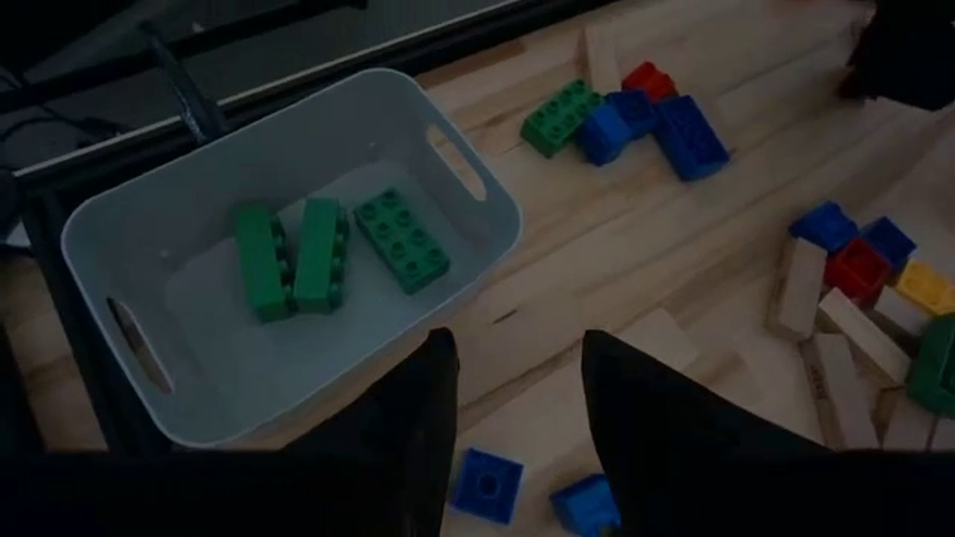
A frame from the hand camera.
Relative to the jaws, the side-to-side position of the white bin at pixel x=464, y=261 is 2.2 centimetres left.
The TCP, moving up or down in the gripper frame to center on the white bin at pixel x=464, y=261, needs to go 4.9 centimetres down.
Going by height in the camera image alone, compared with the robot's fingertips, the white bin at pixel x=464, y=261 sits higher.
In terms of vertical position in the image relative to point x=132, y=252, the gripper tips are further down.
